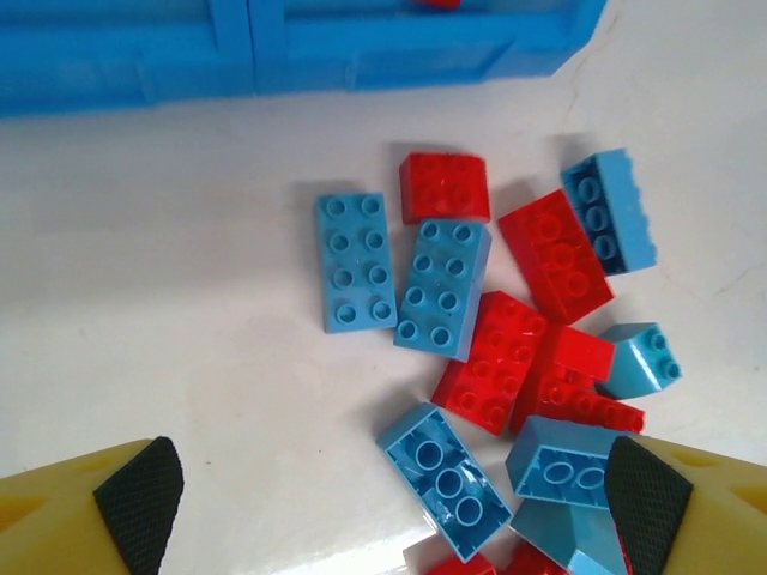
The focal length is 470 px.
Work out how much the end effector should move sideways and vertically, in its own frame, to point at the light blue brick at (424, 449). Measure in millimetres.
16 millimetres to the right / 89 millimetres down
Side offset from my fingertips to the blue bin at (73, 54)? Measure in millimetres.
109 millimetres to the left
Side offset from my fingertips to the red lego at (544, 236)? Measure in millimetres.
79 millimetres to the right
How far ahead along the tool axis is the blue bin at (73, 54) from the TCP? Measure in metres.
0.109 metres
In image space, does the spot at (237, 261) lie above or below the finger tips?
above
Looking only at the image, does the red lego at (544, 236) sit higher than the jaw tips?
yes
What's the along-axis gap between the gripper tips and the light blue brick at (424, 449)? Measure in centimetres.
9.3 centimetres
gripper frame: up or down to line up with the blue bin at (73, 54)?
up
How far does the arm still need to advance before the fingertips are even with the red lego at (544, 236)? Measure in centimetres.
15.8 centimetres
